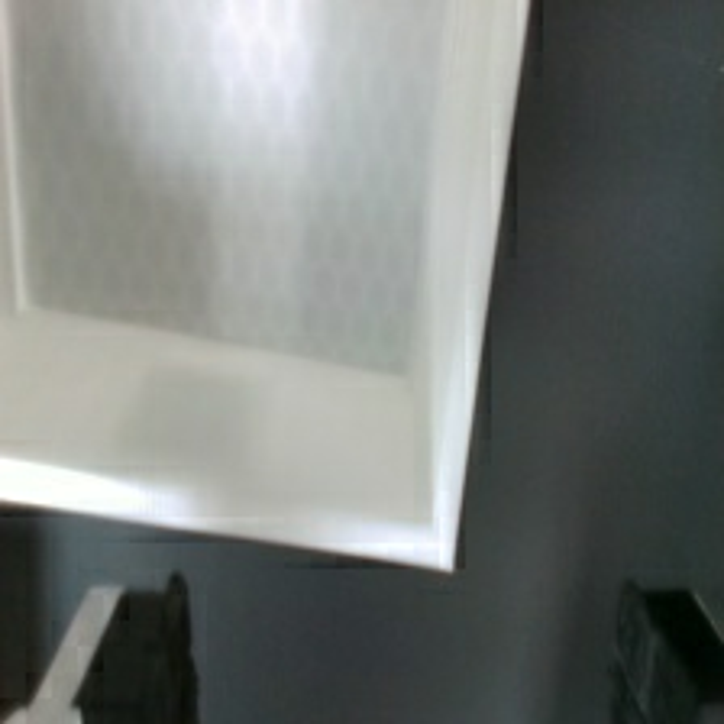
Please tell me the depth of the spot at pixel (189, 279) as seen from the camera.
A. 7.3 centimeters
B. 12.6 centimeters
B
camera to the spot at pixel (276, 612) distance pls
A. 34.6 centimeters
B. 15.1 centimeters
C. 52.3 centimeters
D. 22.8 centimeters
B
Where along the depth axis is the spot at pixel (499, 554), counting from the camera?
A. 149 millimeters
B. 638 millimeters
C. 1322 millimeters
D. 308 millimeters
A
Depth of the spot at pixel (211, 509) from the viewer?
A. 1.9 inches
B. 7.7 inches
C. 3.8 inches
C
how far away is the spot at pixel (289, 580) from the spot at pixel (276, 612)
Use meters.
0.008 meters
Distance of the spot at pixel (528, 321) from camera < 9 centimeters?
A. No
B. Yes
A
